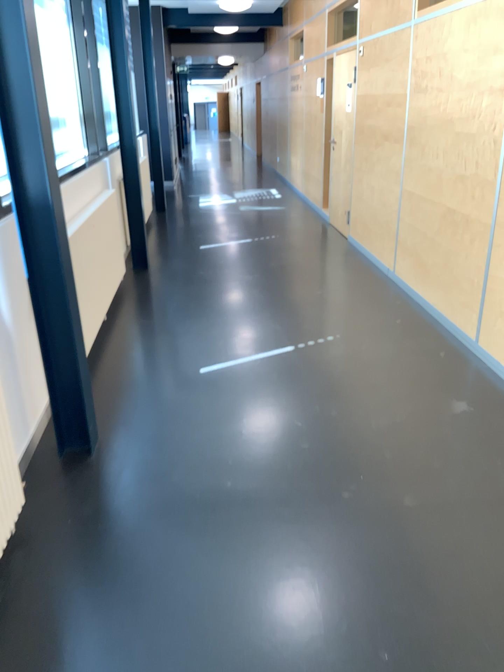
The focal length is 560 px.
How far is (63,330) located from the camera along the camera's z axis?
242cm

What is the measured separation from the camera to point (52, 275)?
7.62ft

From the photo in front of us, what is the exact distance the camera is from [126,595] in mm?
1891

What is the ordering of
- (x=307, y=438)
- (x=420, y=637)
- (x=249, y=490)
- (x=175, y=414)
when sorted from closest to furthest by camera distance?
1. (x=420, y=637)
2. (x=249, y=490)
3. (x=307, y=438)
4. (x=175, y=414)

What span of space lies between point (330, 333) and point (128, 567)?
2.42 meters

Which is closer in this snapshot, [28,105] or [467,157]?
[28,105]

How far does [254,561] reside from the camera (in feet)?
6.63

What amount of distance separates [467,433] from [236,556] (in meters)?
1.38

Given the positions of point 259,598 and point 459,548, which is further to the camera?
point 459,548

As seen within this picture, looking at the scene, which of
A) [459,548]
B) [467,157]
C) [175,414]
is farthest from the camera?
[467,157]

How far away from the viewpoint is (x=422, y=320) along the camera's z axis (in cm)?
428

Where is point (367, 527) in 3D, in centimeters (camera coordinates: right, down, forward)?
(45, 77, 217)

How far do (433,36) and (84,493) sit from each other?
371cm

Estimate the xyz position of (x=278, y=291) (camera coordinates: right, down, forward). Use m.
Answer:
(0.24, -0.33, 4.99)

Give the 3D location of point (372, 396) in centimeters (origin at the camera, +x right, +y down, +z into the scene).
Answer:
(68, 38, 317)

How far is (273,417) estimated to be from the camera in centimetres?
296

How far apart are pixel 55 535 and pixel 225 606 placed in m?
0.75

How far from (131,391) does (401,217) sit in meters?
2.77

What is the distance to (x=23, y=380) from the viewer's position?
8.38 feet

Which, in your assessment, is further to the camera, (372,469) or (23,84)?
(372,469)

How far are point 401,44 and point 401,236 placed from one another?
1.52 meters

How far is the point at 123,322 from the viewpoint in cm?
428

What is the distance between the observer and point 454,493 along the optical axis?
2.36m
